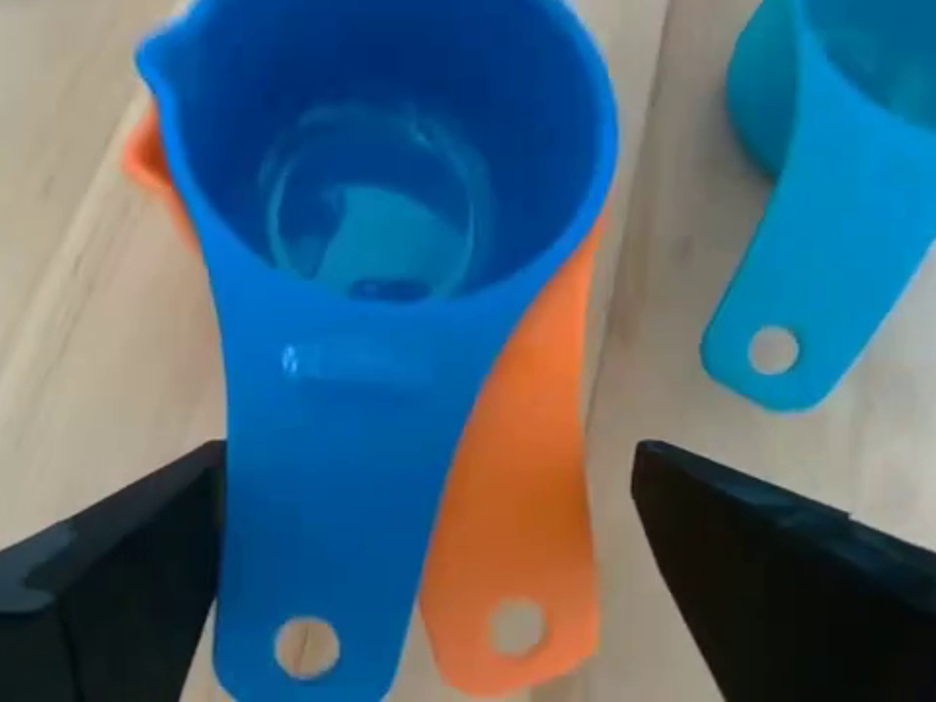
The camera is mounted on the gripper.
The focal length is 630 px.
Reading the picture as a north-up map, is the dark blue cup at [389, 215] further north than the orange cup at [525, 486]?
yes
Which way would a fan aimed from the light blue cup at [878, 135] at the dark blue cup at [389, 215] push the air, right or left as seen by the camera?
left
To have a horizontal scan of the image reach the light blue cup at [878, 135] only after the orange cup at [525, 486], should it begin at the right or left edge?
left
